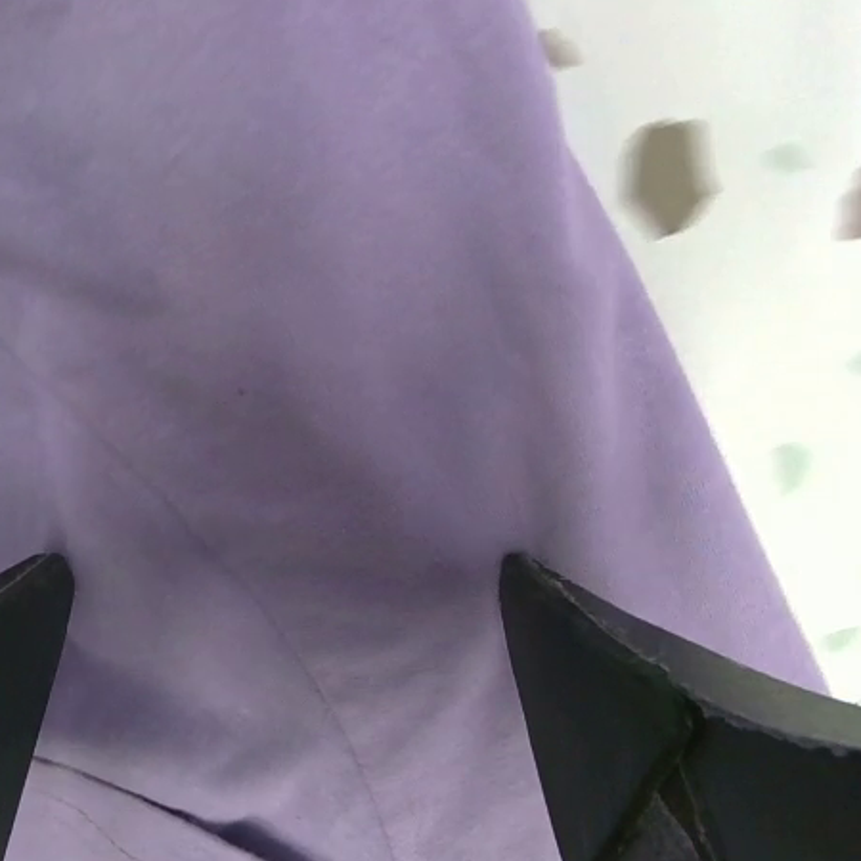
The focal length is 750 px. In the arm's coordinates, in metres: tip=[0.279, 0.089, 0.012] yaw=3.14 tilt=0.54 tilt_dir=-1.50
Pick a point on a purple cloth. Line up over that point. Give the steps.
Purple cloth: pixel (232, 297)
Spot straight below the gripper: (283, 569)
Gap right in the picture ≈ -0.008 m
Gap up in the picture ≈ 0.053 m
Picture right, in the arm's axes = (cos(yaw), sin(yaw)) = (cos(3.14), sin(3.14)) = (-1.000, 0.002)
Picture up, in the arm's axes = (-sin(yaw), cos(yaw)) = (-0.002, -1.000)
Move = gap right · picture right + gap up · picture up = -0.008 · (-1.000, 0.002) + 0.053 · (-0.002, -1.000) = (0.008, -0.053) m
New position = tip + move = (0.279, 0.089) + (0.008, -0.053) = (0.287, 0.036) m
Distance to move = √(0.008² + (-0.053)²) = 0.054 m
Lined up before moving (within 0.02 m)? 0.054 ≥ 0.02, so no
